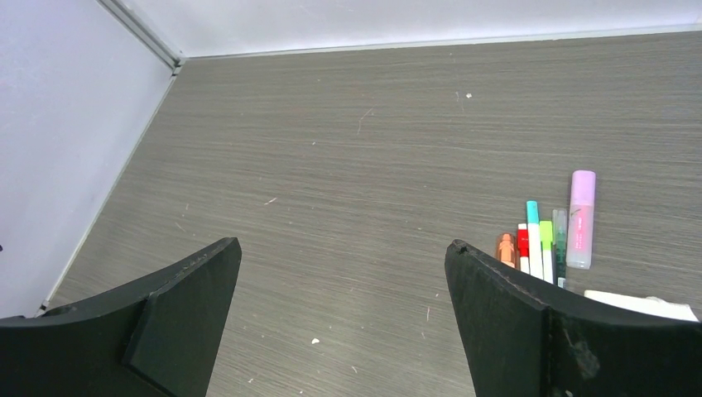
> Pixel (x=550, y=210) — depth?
43.3 cm
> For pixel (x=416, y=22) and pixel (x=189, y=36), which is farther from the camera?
Pixel (x=189, y=36)
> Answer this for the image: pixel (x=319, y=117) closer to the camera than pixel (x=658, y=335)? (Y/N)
N
